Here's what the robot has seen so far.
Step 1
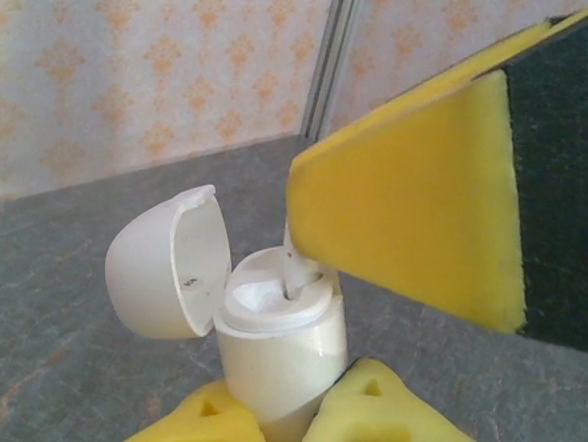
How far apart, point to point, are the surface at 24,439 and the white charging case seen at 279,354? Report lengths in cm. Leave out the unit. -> 39.0
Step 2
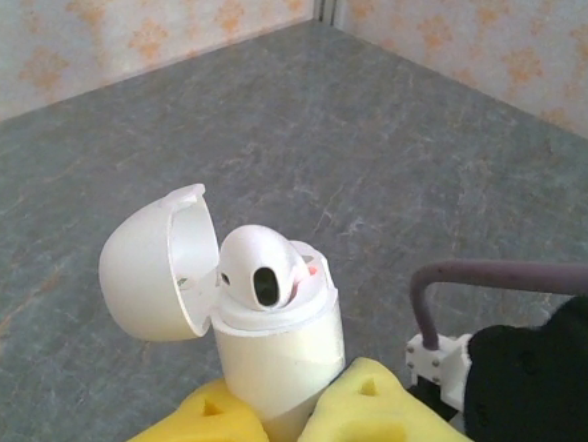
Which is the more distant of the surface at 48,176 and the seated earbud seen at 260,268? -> surface at 48,176
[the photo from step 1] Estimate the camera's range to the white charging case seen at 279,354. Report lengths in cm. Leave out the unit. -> 7.6
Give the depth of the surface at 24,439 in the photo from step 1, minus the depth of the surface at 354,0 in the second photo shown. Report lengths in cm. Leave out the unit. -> -47.8
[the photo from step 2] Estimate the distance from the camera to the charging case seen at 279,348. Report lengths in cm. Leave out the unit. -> 7.6
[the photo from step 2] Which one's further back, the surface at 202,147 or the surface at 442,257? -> surface at 202,147
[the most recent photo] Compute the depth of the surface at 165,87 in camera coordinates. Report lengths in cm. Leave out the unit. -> 65.6
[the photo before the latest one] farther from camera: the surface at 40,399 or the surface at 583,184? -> surface at 40,399
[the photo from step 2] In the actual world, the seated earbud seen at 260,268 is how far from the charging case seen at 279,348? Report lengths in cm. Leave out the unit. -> 1.2
